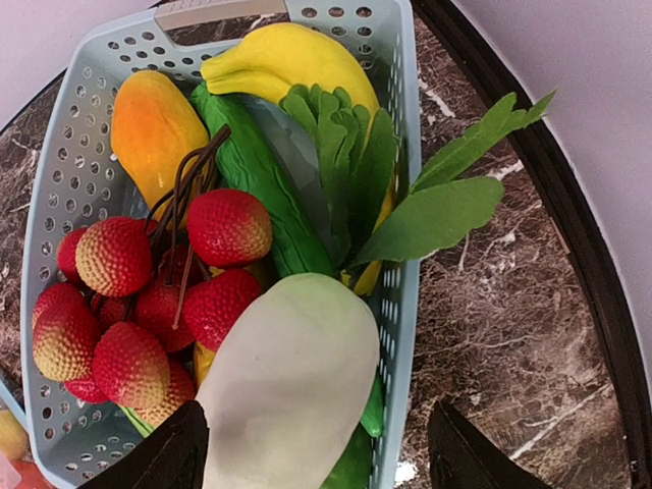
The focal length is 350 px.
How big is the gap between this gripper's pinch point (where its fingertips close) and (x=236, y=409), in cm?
2.6

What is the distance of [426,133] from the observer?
218 millimetres

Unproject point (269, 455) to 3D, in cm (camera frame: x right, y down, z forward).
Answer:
(-1.5, 6.6, 9.5)

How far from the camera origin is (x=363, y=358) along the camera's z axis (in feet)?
0.381

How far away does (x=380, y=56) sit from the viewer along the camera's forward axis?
0.185 m

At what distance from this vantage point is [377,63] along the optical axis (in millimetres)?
193

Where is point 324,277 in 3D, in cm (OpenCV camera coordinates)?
(0.3, 1.2, 13.1)

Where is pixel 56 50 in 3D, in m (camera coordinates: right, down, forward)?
(-0.286, -0.215, 0.268)

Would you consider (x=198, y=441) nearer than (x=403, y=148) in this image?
Yes

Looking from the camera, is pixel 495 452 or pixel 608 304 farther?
pixel 608 304

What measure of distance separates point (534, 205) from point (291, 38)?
0.600 ft

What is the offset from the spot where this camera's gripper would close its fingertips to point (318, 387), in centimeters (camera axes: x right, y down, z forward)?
(0.0, -0.6, 1.2)

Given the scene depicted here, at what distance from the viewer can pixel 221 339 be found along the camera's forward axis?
13.7 centimetres

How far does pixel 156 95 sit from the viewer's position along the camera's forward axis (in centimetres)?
18.9

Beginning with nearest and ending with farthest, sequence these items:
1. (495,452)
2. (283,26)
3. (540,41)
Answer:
(495,452) < (283,26) < (540,41)

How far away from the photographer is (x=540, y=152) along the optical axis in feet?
0.730

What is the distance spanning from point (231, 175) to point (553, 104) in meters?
0.262

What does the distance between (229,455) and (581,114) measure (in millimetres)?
308

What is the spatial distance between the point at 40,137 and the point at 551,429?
1.684 ft

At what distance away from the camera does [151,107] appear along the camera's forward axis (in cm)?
18.6

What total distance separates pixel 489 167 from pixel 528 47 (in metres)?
0.131

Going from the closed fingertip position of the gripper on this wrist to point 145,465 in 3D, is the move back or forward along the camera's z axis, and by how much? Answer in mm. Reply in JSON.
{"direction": "back", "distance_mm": 35}

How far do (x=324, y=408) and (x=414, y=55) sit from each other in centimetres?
14.6

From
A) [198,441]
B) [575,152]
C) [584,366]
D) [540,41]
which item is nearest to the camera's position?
[198,441]

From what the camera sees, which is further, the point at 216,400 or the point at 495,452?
the point at 216,400

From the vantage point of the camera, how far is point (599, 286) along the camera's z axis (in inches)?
7.42

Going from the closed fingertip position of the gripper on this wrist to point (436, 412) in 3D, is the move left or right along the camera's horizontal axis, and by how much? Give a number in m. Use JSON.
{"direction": "right", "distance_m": 0.034}
